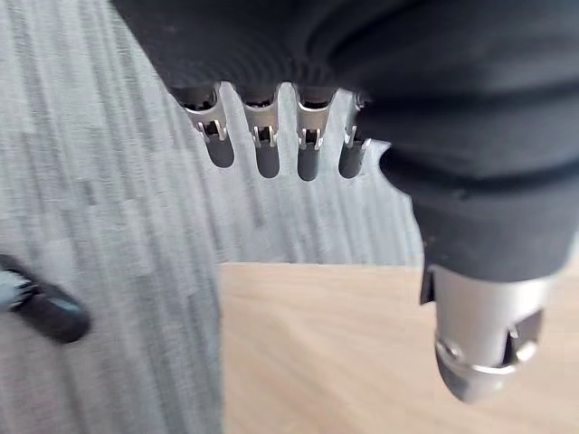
Tell me the distance from the camera to the surface at column 164, row 42. Use centimeters. 5.9
For the log: distance between the surface at column 228, row 289 and the surface at column 271, row 333? Use centimeters. 15.8
depth of the surface at column 228, row 289
Use centimeters. 52.3
Find out if the surface at column 148, row 140 is farther than 30 centimetres from the camera
Return a boolean. true
distance from camera to the surface at column 308, row 387? Use centimeters. 33.1
In this image, which is closer: the surface at column 271, row 333 or the surface at column 408, row 337? surface at column 408, row 337
At what distance from the camera does the surface at column 422, row 306 appear? Use centimeters. 21.4
